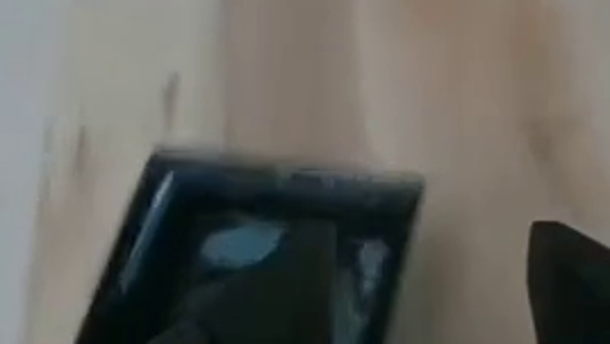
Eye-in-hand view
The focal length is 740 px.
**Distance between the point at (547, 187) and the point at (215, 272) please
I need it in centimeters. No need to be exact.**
~7cm

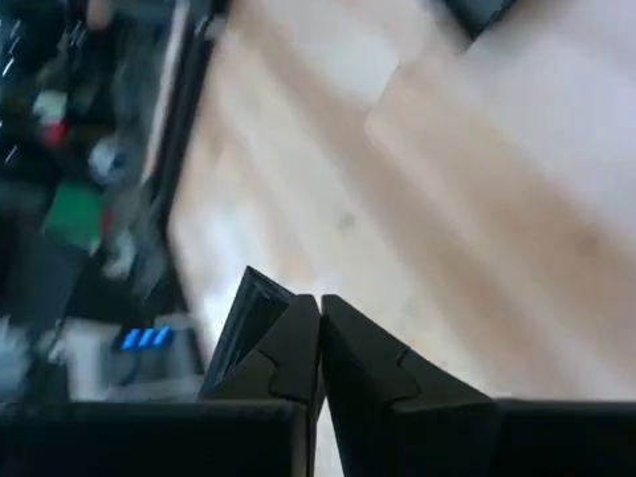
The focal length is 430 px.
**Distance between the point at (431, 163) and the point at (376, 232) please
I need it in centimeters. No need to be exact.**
~5cm

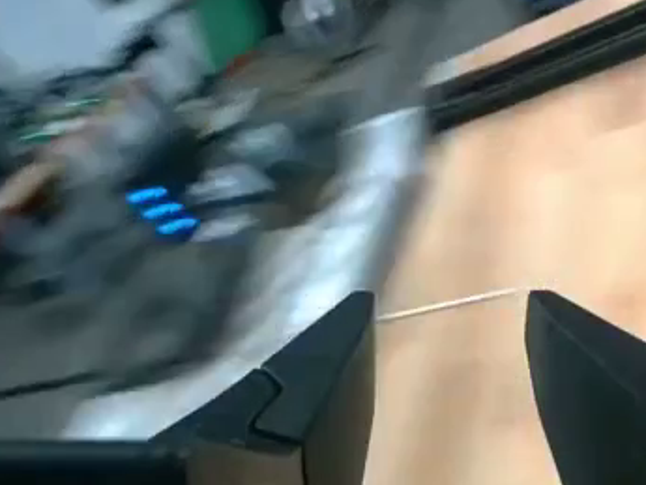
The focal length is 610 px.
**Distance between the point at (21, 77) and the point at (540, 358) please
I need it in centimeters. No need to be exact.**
~409cm

